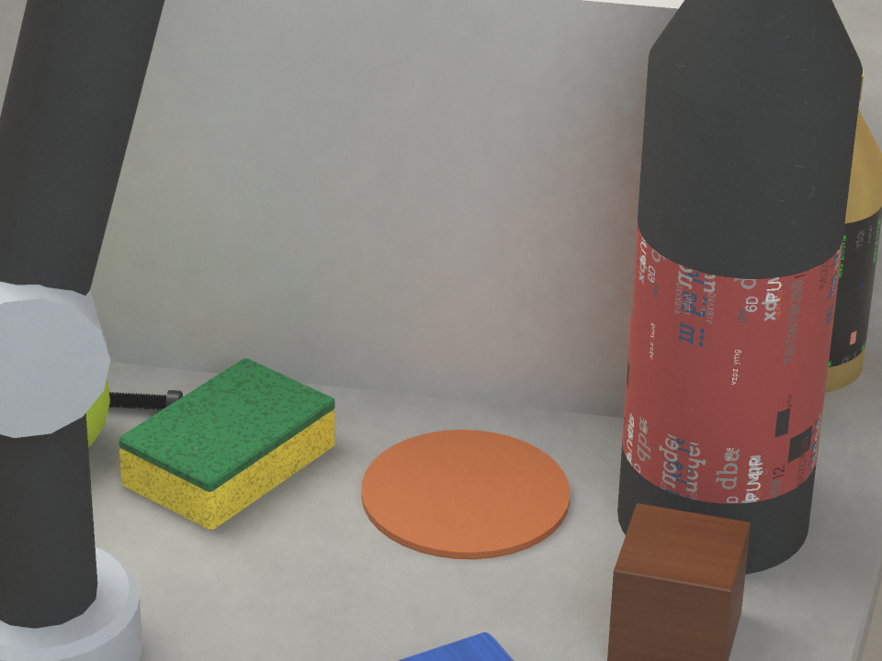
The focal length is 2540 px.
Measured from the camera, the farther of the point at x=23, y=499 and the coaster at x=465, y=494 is the coaster at x=465, y=494.
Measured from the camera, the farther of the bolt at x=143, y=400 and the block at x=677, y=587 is the bolt.
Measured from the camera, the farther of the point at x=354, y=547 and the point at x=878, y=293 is the point at x=878, y=293.
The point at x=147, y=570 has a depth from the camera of 1130 millimetres.
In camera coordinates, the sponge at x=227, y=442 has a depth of 1165 millimetres.
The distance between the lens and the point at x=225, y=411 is 1186 millimetres.
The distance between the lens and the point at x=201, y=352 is 1260 millimetres.
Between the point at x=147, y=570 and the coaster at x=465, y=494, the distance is 152 millimetres.
